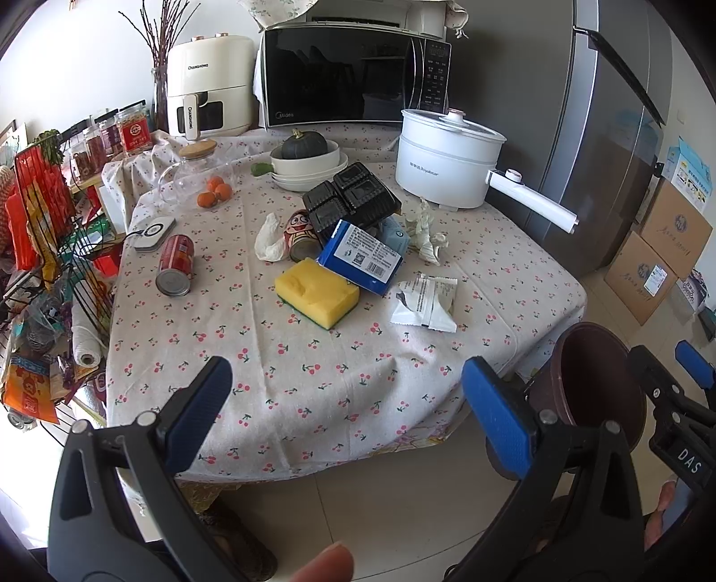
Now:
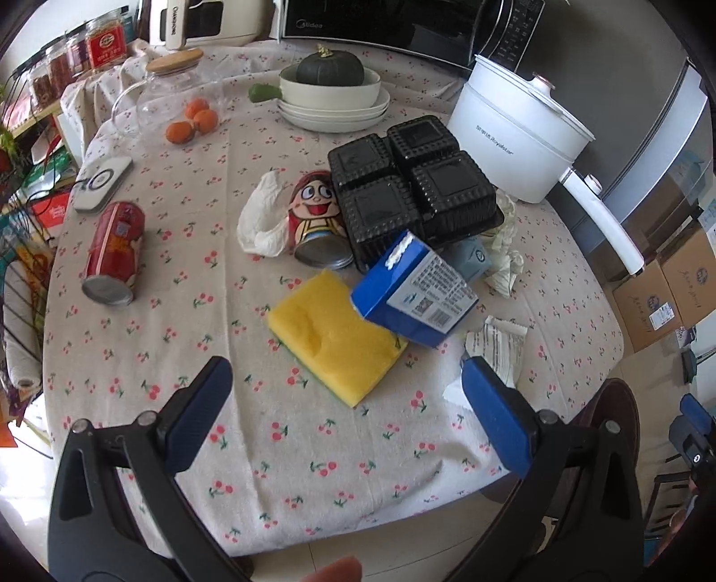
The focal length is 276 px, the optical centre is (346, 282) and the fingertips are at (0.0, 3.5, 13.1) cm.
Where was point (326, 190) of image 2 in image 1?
[305, 218]
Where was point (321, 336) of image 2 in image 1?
[305, 287]
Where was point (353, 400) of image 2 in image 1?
[327, 321]
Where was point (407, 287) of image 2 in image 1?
[344, 245]
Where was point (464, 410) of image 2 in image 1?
[408, 327]
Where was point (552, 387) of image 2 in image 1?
[492, 317]
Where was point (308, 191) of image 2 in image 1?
[294, 220]
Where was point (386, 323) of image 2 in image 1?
[339, 270]
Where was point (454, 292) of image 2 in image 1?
[378, 250]
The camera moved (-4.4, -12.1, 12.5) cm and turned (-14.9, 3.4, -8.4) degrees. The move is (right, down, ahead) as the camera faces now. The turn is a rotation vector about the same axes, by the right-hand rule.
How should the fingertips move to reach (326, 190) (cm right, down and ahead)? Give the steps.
In image 1: (305, 218)
Lens distortion: small
Without the rotation = (305, 218) rotated by (14.9, -3.4, 8.4) degrees = (299, 127)
Parallax in y = 127 - 190 = -63 px
Pixels from centre = 127 - 282 = -155 px
Depth = (focal length * move down - pixels from centre * move ahead) / parallax = (276 * (-12.1) - (-155) * 12.5) / (-63) = (-3339.6 - (-1937.5)) / (-63) = -1402.1 / (-63) = 22.3 cm
Right of the camera: about -1.6 cm
Down from the camera: about -7.7 cm
From the fingertips = (right, down, depth) - fingertips = (-1.6, -7.7, 22.3) - (0.0, 3.5, 13.1) = (-1.6, -11.2, 9.2) cm
If I closed now, would that point be between the fingertips? no
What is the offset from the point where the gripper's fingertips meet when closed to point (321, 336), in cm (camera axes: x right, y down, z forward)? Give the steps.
In image 1: (305, 287)
Lens distortion: small
Without the rotation = (305, 287) rotated by (14.9, -3.4, 8.4) degrees = (292, 206)
Parallax in y = 206 - 336 = -130 px
Pixels from centre = 206 - 282 = -76 px
Depth = (focal length * move down - pixels from centre * move ahead) / parallax = (276 * (-12.1) - (-76) * 12.5) / (-130) = (-3339.6 - (-950)) / (-130) = -2389.6 / (-130) = 18.4 cm
Right of the camera = (x - centre x) * depth / focal length = (321 - 346) * 18.4 / 276 = -1.7 cm
Down from the camera = (y - centre y) * depth / focal length = (336 - 282) * 18.4 / 276 = 3.6 cm
From the fingertips = (right, down, depth) - fingertips = (-1.7, 3.6, 18.4) - (0.0, 3.5, 13.1) = (-1.7, 0.1, 5.3) cm
If I closed now, would that point be between the fingertips? no
